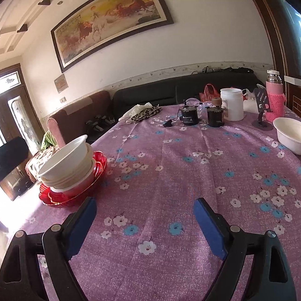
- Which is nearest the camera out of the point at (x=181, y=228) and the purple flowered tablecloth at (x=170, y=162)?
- The point at (x=181, y=228).
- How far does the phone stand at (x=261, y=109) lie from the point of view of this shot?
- Roughly 34.1 cm.
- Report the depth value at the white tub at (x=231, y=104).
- Roughly 41.0 cm.
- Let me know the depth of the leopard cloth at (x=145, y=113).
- Roughly 67.0 cm.
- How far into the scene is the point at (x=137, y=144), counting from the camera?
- Roughly 44.8 cm.
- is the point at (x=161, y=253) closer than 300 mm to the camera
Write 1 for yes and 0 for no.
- 1
